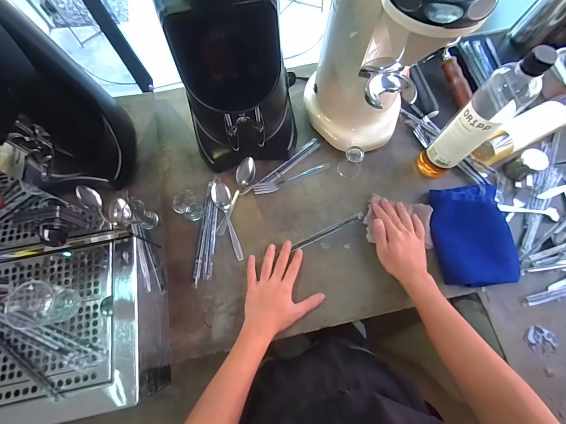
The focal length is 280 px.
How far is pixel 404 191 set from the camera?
0.573 m

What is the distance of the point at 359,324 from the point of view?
1255 millimetres

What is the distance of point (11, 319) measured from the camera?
0.336m

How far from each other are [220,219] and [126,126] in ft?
0.924

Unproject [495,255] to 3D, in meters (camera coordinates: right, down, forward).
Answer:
(0.379, 0.079, 0.492)

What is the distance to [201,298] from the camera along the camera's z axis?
1.681ft

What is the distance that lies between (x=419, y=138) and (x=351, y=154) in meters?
0.180

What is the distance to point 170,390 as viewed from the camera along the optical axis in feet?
3.877

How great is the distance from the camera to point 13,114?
0.392m

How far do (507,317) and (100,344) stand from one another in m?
0.651

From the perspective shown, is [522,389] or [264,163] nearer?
[522,389]

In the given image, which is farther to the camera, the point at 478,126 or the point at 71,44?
the point at 71,44

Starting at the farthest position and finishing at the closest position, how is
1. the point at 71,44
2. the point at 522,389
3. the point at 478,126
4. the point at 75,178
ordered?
the point at 71,44 > the point at 75,178 > the point at 478,126 > the point at 522,389

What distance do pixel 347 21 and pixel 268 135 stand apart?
238 millimetres

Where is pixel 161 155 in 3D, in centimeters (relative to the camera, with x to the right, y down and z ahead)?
(-26.8, -12.5, 60.7)

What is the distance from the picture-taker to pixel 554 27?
2.045 ft

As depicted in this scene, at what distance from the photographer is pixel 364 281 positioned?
0.523 meters

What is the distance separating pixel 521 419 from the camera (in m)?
0.308

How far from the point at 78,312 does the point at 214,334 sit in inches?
8.45

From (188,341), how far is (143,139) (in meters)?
0.440

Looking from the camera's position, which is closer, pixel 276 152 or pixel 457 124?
pixel 457 124

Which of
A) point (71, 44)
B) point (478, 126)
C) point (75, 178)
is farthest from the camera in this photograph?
point (71, 44)

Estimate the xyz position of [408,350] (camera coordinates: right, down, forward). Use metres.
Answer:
(0.400, 0.442, 0.880)
